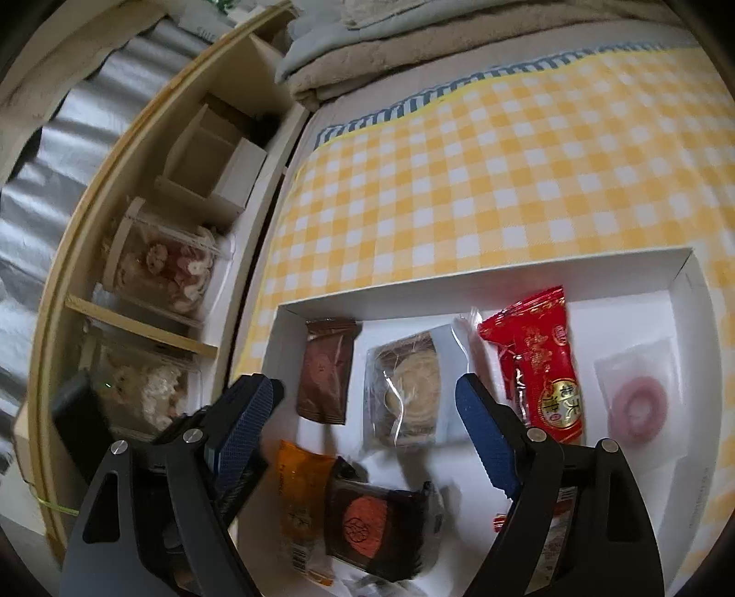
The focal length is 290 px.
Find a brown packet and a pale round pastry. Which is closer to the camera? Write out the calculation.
Brown packet: at (330, 343), depth ≈ 24.0 cm
Pale round pastry: at (417, 380), depth ≈ 16.1 cm
Depths: 16.1 < 24.0
Closer: pale round pastry
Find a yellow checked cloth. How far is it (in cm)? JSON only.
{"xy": [407, 206], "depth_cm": 25.8}
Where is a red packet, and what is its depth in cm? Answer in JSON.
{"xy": [529, 332], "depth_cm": 13.6}
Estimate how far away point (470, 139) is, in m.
0.23
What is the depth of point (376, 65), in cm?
39.4
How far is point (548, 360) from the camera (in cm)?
12.2
